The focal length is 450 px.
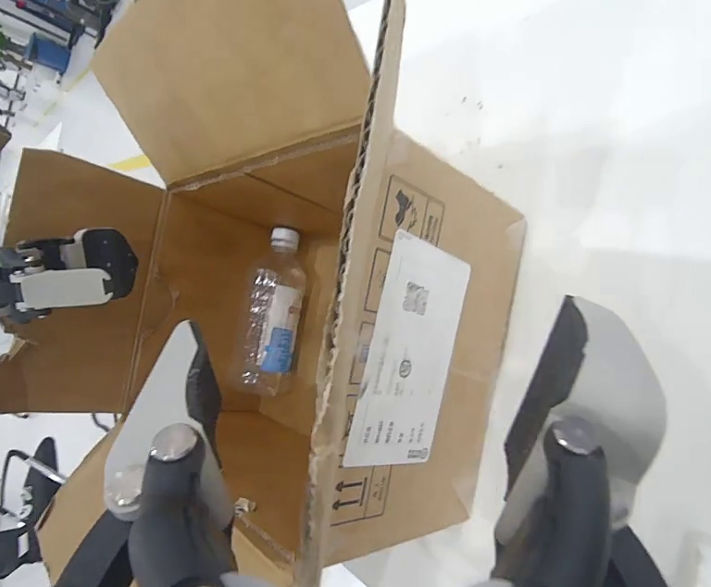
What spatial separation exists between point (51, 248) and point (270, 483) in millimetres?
246

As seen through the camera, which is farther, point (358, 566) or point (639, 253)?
point (358, 566)

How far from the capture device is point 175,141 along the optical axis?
394 millimetres

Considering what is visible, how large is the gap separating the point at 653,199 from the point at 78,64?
6550 millimetres

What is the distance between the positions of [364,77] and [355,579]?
40.8 cm

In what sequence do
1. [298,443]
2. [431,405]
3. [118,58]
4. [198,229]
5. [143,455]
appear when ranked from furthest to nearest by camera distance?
[198,229] → [298,443] → [118,58] → [431,405] → [143,455]

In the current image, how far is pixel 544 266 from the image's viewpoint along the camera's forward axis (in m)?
0.315

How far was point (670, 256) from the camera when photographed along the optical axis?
0.840 ft

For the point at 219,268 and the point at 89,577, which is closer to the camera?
the point at 89,577

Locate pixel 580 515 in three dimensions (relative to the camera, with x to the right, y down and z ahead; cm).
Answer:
(3.5, 3.5, 6.5)

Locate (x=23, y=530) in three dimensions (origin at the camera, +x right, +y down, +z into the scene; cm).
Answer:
(-132.9, 93.9, 170.0)

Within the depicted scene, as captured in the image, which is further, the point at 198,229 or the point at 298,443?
the point at 198,229

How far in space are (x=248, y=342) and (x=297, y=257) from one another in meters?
0.109

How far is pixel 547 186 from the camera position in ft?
1.067

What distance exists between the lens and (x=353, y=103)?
0.798 ft

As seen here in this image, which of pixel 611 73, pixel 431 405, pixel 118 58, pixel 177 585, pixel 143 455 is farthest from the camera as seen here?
pixel 118 58

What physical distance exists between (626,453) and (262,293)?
0.440 metres

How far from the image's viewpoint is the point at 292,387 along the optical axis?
1.605 feet

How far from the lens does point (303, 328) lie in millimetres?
494

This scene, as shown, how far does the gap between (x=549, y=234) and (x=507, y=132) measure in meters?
0.098

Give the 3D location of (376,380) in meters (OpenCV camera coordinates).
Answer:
(0.009, 0.045, 0.224)

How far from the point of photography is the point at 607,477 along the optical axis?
2.74 inches

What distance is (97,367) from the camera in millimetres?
423
